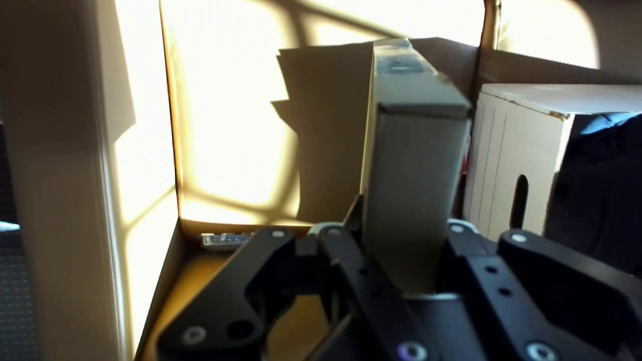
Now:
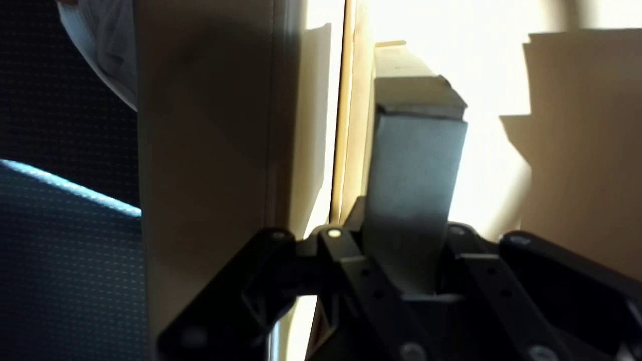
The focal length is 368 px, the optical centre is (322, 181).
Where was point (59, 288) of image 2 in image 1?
out of view
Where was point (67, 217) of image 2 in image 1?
out of view
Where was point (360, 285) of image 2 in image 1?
on the gripper
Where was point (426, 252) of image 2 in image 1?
on the gripper
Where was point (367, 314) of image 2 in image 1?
on the gripper
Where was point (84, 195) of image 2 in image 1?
out of view
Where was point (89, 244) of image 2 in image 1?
out of view
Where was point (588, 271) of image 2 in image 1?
on the gripper
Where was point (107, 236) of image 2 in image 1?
out of view
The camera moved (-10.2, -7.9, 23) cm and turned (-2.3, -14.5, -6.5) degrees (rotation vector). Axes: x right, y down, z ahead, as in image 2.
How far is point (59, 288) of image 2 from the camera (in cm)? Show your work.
Same point in image 1: out of view, so can't triangulate
Depth by eye ≈ 106.9 cm
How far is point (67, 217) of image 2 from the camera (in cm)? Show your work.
Same point in image 1: out of view, so can't triangulate
Depth by eye ≈ 101.4 cm
